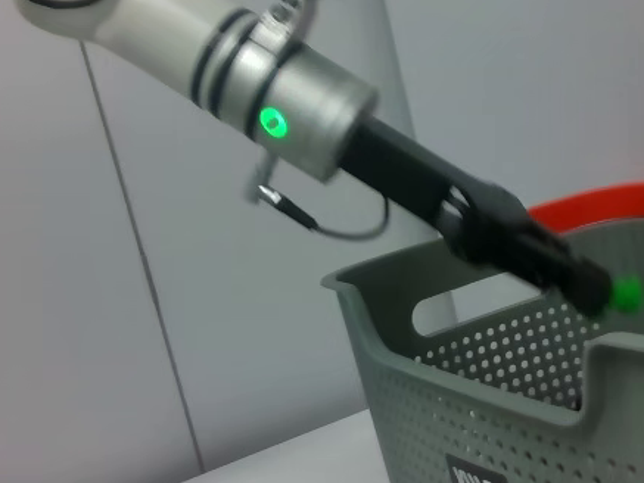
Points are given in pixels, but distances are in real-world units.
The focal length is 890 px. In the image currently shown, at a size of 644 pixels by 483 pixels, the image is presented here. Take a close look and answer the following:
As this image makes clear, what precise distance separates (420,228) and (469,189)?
1.434 ft

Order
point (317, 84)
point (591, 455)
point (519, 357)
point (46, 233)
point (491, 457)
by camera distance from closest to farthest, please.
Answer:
point (591, 455) → point (491, 457) → point (317, 84) → point (519, 357) → point (46, 233)

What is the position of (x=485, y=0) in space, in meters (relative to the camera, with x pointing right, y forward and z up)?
(0.139, 0.757, 0.204)

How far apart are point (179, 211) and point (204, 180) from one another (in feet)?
0.126

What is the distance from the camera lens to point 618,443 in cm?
33.2

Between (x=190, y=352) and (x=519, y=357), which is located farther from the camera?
(x=190, y=352)

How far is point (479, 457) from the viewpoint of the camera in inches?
17.00

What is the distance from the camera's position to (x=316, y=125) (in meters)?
0.501

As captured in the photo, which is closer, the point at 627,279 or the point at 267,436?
the point at 627,279

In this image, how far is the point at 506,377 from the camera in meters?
0.634

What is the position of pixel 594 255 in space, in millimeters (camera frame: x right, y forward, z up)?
(198, 647, -10)

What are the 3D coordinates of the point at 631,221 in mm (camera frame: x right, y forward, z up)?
(221, 638, 14)

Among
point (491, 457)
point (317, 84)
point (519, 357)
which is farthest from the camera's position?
point (519, 357)

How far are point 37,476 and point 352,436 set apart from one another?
28.9 cm

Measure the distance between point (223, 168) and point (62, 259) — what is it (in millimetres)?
172

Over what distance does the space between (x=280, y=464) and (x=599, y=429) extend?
52.6cm

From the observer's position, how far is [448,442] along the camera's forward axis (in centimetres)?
45.8

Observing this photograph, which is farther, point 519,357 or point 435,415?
point 519,357

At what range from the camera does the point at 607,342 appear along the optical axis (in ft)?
1.020

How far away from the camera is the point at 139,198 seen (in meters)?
0.841

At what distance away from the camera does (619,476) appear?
0.339 metres

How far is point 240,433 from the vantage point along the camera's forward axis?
893 millimetres

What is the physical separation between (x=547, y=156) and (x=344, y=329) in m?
0.294
